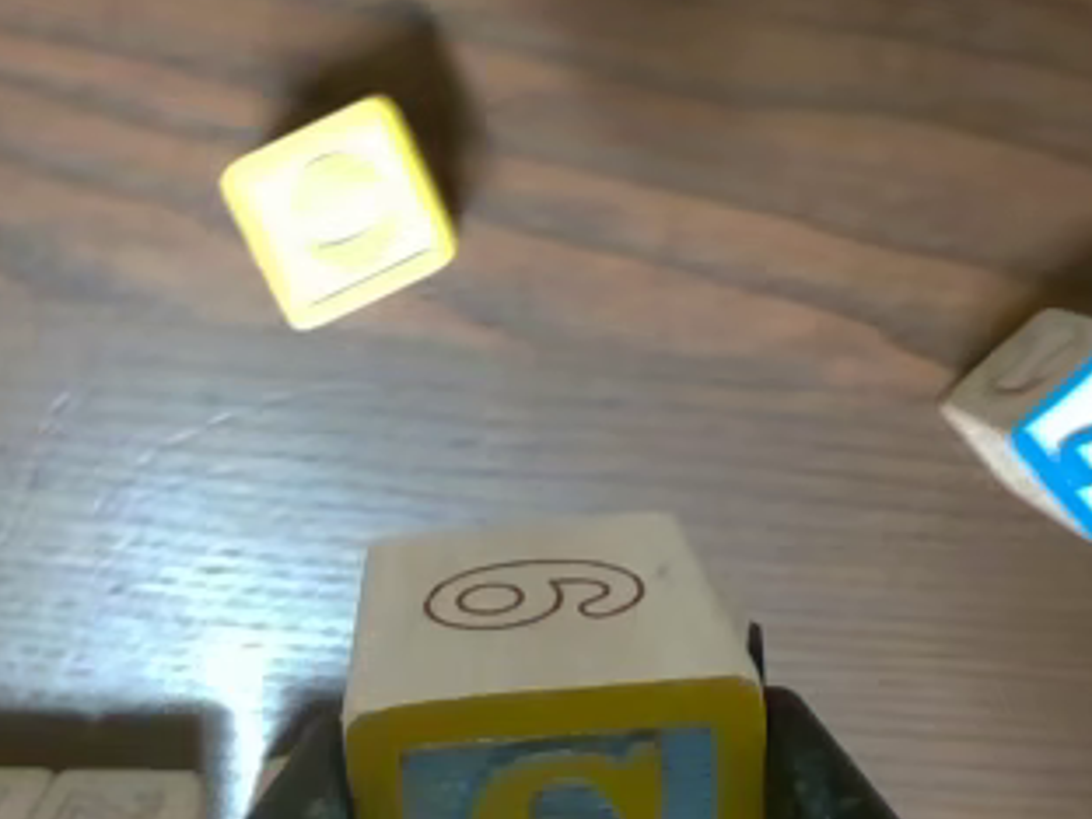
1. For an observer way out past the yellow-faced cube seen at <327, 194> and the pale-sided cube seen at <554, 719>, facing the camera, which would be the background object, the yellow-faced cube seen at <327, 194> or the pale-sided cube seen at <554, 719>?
the pale-sided cube
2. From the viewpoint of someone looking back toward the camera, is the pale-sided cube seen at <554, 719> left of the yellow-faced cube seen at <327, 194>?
yes
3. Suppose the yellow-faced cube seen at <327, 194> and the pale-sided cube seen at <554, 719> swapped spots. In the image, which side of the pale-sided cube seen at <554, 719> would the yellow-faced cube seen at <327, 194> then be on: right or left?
right
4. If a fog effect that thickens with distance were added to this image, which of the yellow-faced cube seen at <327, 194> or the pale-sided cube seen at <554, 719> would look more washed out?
the yellow-faced cube
